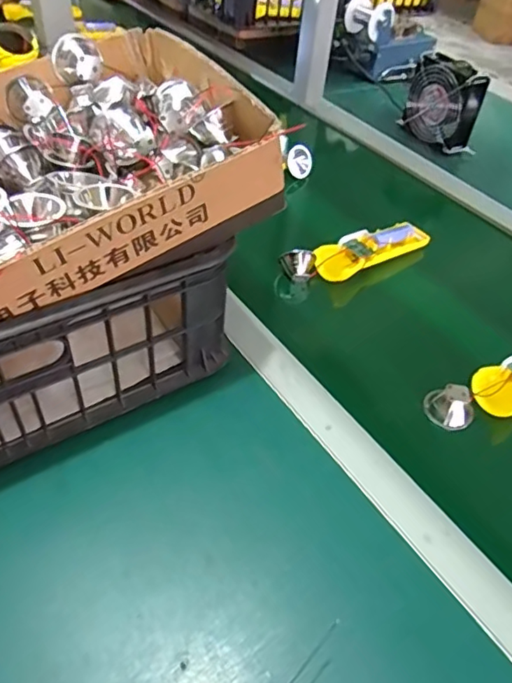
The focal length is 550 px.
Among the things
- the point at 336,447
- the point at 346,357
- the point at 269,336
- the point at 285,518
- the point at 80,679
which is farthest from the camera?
the point at 346,357

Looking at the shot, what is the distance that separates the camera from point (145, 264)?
15.80 inches

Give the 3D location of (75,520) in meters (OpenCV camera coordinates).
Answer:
(-0.137, 0.137, 0.418)

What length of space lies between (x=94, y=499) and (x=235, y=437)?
125 mm

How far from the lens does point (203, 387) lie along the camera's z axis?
19.77 inches

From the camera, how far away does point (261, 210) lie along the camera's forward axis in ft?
1.417

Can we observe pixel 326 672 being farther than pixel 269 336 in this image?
No

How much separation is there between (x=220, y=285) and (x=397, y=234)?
1.004ft

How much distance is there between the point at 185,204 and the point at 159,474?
0.216m

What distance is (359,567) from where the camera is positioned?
1.293ft

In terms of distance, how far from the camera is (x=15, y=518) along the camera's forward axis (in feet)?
1.352

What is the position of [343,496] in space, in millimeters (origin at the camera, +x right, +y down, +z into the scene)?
(69, 123, 434)

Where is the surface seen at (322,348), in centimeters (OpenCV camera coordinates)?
(12.6, 1.4, 103.8)

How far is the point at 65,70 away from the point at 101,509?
37.6 centimetres

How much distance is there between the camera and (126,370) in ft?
1.609

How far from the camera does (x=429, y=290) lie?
94.6cm

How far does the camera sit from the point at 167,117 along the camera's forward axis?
16.92 inches

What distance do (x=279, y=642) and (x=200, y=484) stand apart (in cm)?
13.2

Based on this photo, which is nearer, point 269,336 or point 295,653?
point 295,653

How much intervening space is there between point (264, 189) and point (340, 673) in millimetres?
337

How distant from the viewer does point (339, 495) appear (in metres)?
0.435

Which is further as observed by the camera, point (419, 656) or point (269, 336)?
point (269, 336)

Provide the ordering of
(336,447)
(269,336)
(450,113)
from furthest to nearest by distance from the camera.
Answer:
(450,113) → (269,336) → (336,447)
